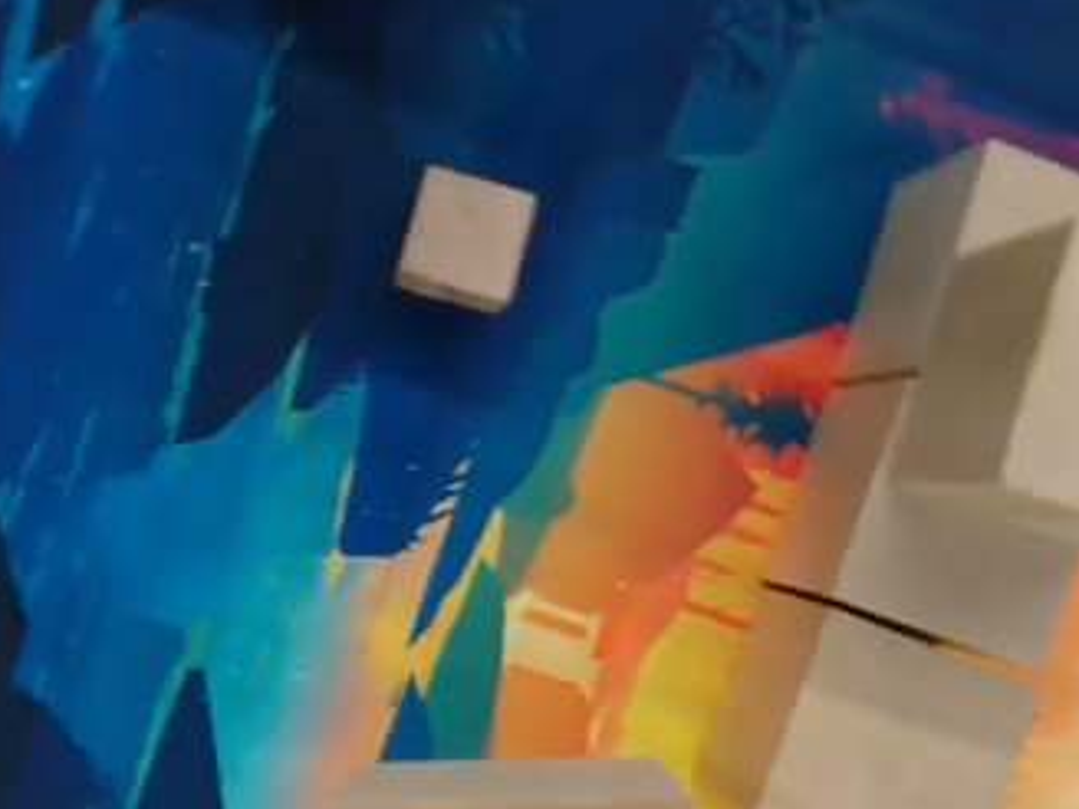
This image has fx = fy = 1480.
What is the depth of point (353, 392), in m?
0.414
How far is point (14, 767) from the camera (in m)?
0.406
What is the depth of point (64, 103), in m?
0.399
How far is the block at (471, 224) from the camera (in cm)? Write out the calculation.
Actual span ≈ 3.2 cm
Endpoints: (450, 300), (483, 183)
Apparent span = sqrt((483 - 450)^2 + (300 - 183)^2) = 122 px
Distance from the camera = focal length * actual span / apparent span = 1480 * 3.2 / 122 = 38.8 cm
